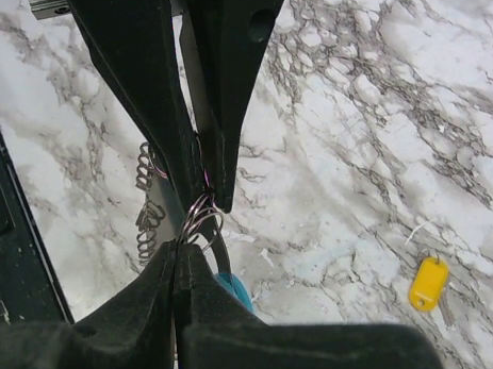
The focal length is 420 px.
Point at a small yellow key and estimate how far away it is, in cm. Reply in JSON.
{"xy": [433, 271], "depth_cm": 35.2}
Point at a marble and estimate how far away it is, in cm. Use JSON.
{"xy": [389, 146], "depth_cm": 41.2}
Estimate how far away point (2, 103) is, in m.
0.474
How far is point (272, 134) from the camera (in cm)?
42.8
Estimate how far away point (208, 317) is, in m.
0.081
